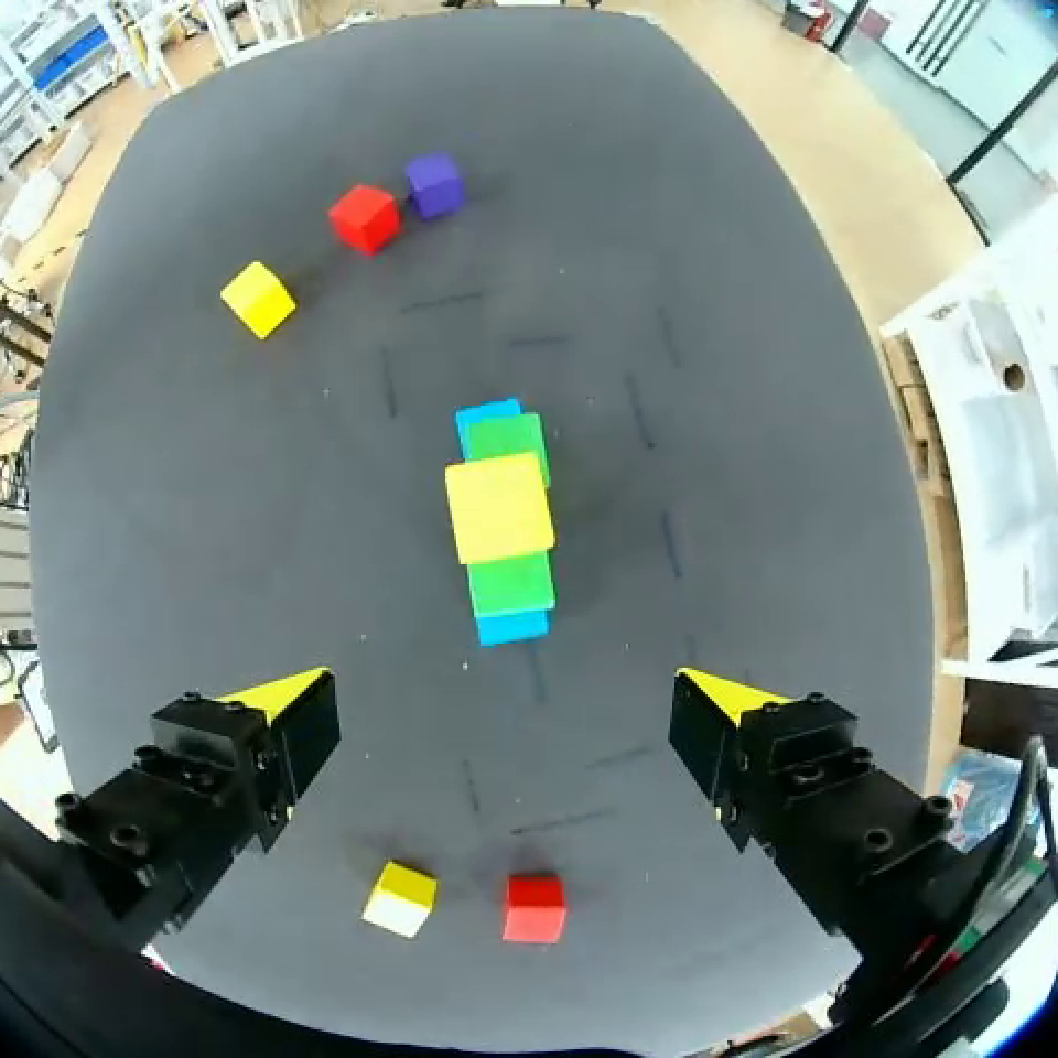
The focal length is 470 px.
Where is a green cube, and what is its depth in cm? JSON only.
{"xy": [510, 435], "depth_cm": 18.0}
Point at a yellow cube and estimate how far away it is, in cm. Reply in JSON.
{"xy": [254, 296], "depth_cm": 21.3}
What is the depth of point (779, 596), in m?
0.238
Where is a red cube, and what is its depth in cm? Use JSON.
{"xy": [366, 210], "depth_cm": 22.5}
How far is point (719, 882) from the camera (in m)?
0.212
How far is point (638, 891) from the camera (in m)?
0.210
